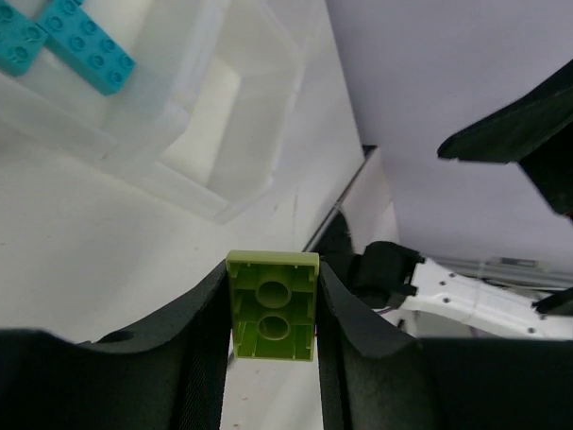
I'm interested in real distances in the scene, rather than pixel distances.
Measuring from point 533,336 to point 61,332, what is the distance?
1.605 feet

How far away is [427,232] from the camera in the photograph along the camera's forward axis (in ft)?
2.679

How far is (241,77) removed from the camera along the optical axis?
1.334 ft

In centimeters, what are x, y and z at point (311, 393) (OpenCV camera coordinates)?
(4.2, 29.1, 59.4)

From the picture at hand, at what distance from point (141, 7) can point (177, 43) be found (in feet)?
0.254

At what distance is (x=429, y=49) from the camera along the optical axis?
22.28 inches

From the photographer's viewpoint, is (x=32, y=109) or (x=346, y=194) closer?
(x=32, y=109)

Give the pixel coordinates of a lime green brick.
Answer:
(272,318)

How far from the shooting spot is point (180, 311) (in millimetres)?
91

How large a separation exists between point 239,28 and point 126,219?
199mm

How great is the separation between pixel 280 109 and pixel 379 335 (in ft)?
1.051

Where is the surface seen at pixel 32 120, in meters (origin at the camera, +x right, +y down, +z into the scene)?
(-0.156, -0.058, 0.227)

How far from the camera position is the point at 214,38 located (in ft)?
0.924

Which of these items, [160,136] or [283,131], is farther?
[283,131]

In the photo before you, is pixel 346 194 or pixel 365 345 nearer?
pixel 365 345

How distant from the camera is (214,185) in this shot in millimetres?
377

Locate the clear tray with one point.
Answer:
(229, 196)

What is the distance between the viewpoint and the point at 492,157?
7.60 inches

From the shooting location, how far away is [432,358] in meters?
0.037
